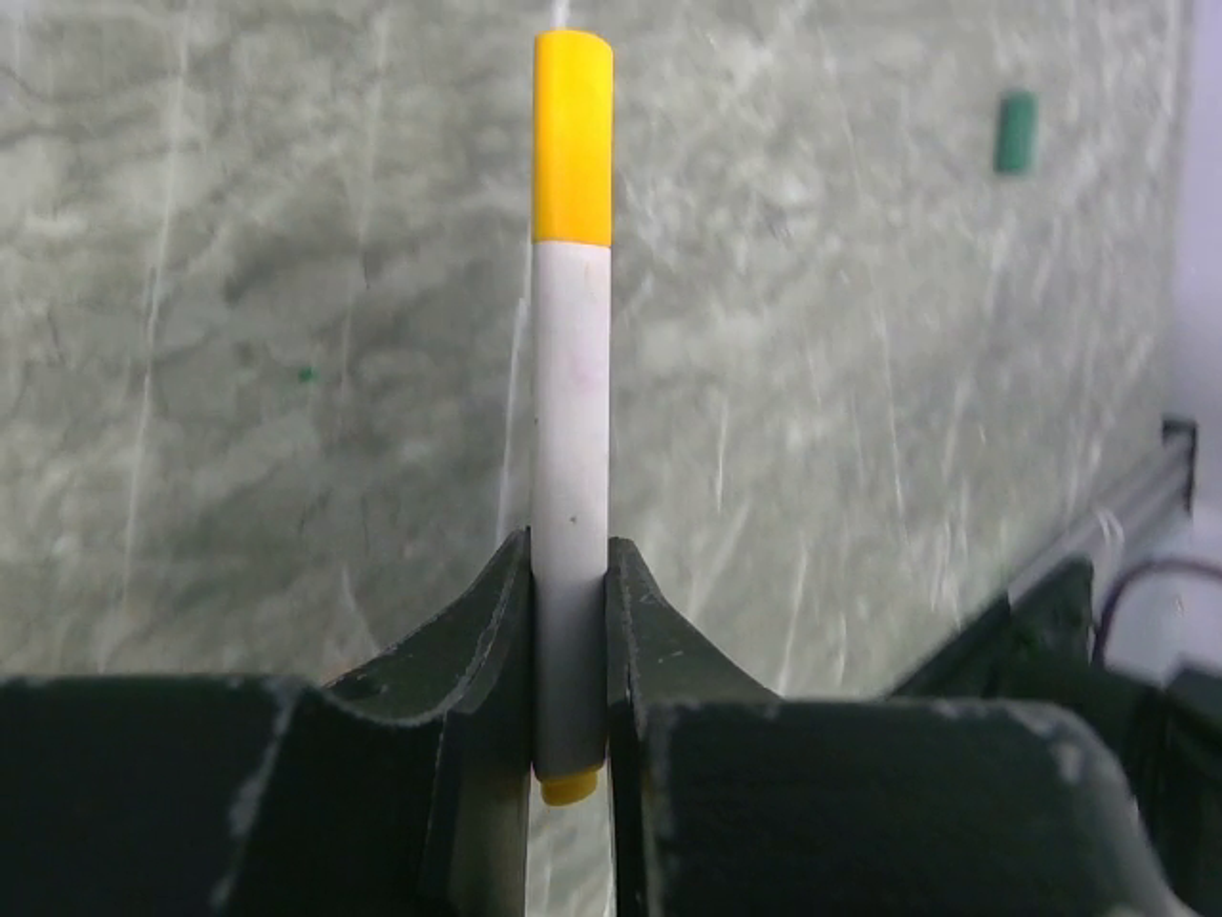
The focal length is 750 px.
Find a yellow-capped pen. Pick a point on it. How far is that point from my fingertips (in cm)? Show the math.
Where the fingertips would meet: at (578, 552), depth ≈ 14.9 cm
Yellow-capped pen: at (575, 71), depth ≈ 10.7 cm
Ahead = object depth − fingertip depth = 10.7 − 14.9 = -4.2 cm
Right of the fingertips ≈ 0.1 cm
Down from the fingertips ≈ -7.4 cm
Distance = √(ahead² + right² + down²) = √((-4.2)² + 0.1² + (-7.4)²) = 8.5 cm
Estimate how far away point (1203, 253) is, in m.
0.48
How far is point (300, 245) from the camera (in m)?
0.15
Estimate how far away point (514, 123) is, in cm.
17.0
